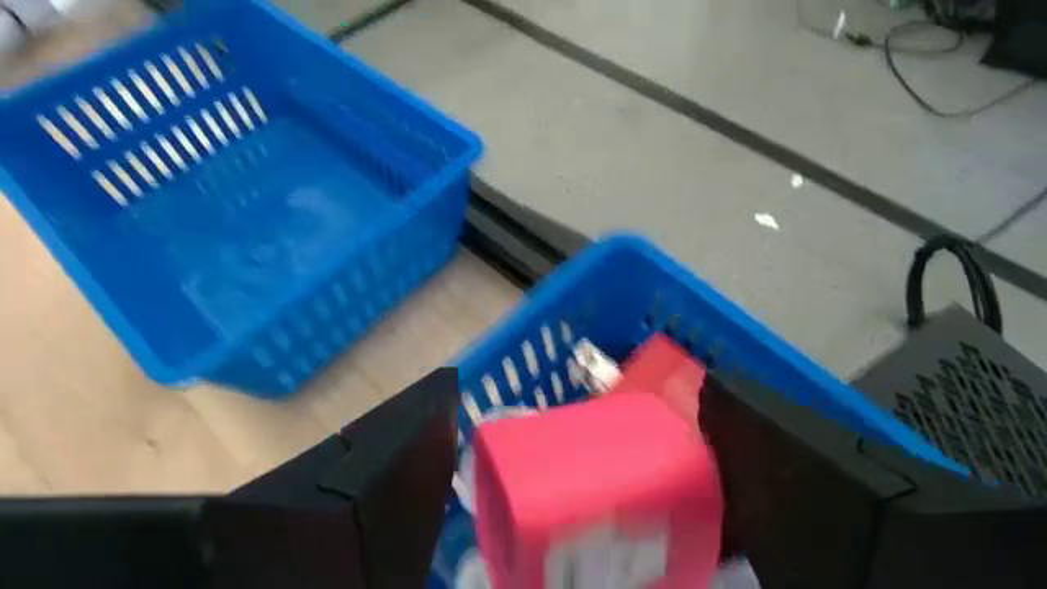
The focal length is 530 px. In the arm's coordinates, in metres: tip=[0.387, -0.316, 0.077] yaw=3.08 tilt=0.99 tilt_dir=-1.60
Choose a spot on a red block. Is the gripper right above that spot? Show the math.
Red block: pixel (597, 467)
Spot straight below the gripper: (576, 389)
Error right in the image: about 0.002 m
Error up in the image: about -0.018 m
Image right, in the arm's axes = (cos(yaw), sin(yaw)) = (cos(3.08), sin(3.08)) = (-0.998, 0.062)
Image up, in the arm's axes = (-sin(yaw), cos(yaw)) = (-0.062, -0.998)
Move = error right * image right + error up * image up = 0.002 * (-0.998, 0.062) + (-0.018) * (-0.062, -0.998) = (-0.001, 0.018) m
Target = tip + move = (0.387, -0.316) + (-0.001, 0.018) = (0.386, -0.298) m
Distance to move = sqrt((-0.001)^2 + 0.018^2) = 0.018 m
Lined up (within 0.02 m)? 0.018 < 0.02, so yes
